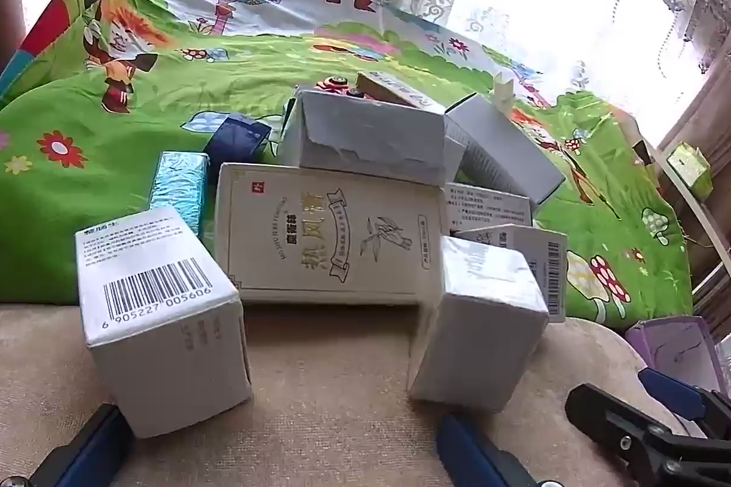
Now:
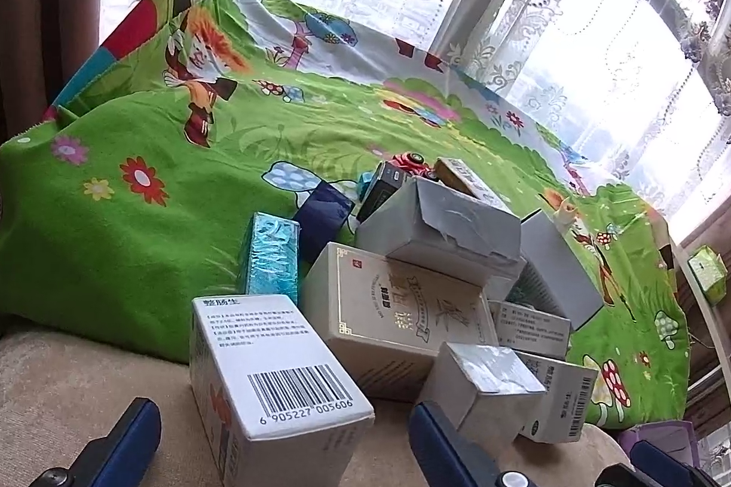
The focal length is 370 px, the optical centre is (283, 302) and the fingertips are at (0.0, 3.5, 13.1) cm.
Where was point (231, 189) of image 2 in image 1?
[148, 142]
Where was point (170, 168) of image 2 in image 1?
[88, 136]
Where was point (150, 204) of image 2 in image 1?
[68, 168]
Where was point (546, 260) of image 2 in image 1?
[492, 140]
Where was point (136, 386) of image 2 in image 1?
[57, 330]
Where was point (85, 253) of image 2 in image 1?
[9, 223]
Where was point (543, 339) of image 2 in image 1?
[498, 219]
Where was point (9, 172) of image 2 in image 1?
out of view
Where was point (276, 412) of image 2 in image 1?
[121, 314]
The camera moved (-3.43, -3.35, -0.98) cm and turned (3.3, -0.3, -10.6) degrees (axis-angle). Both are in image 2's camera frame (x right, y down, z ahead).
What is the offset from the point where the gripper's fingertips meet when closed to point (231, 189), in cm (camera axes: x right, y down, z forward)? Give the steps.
Same point in image 1: (148, 142)
Lens distortion: too large to triangulate
Depth by eye ≈ 23.4 cm
Right of the camera ≈ -3.4 cm
Down from the camera ≈ -7.4 cm
From the fingertips = (right, down, depth) - fingertips = (-3.4, -7.4, 23.4) - (0.0, 3.5, 13.1) = (-3.4, -10.9, 10.3) cm
Is that point where the fingertips would close? no
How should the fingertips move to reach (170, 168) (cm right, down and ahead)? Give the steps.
Same point in image 1: (88, 136)
Lens distortion: too large to triangulate
Depth by eye ≈ 22.2 cm
Right of the camera ≈ -7.3 cm
Down from the camera ≈ -8.8 cm
From the fingertips = (right, down, depth) - fingertips = (-7.3, -8.8, 22.2) - (0.0, 3.5, 13.1) = (-7.3, -12.3, 9.1) cm
Is that point where the fingertips would close? no
